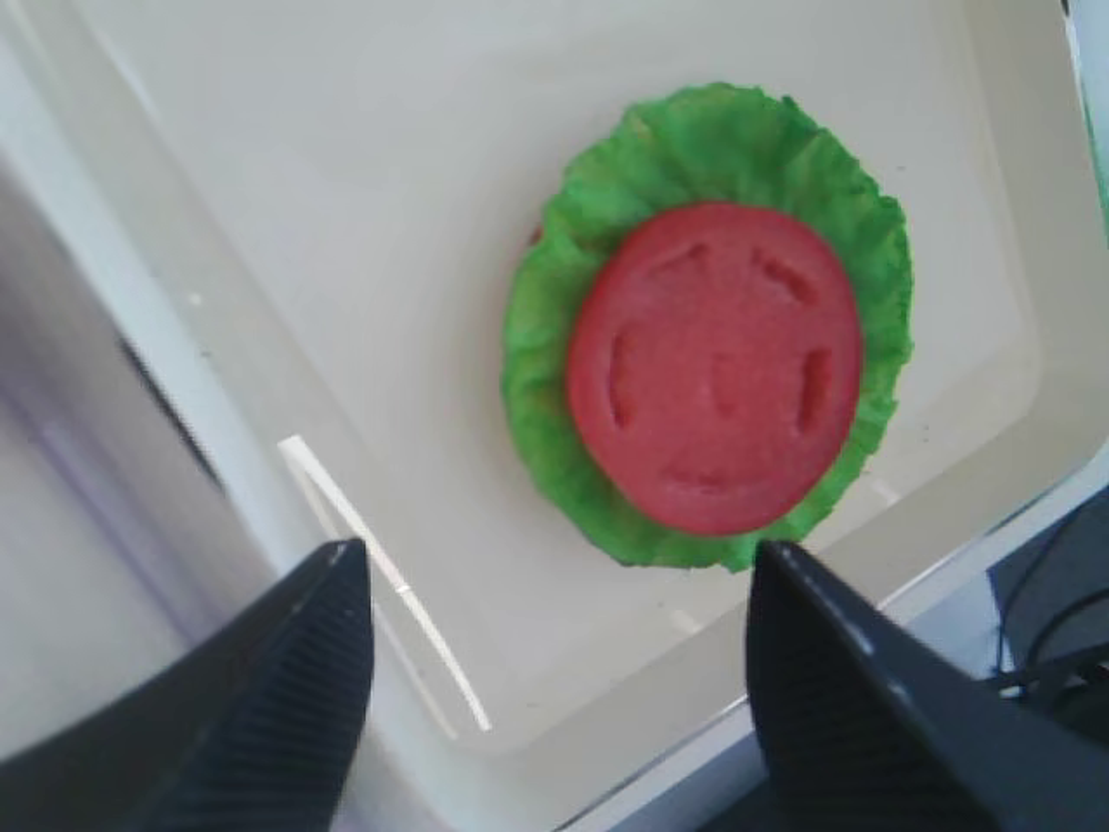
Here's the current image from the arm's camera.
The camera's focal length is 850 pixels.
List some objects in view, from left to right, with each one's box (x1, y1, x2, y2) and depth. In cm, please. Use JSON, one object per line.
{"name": "white plastic bin", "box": [2, 0, 1109, 832], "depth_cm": 19.4}
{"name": "green toy lettuce", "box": [501, 83, 913, 572], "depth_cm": 20.3}
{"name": "red toy tomato slice", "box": [567, 203, 863, 536], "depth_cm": 20.2}

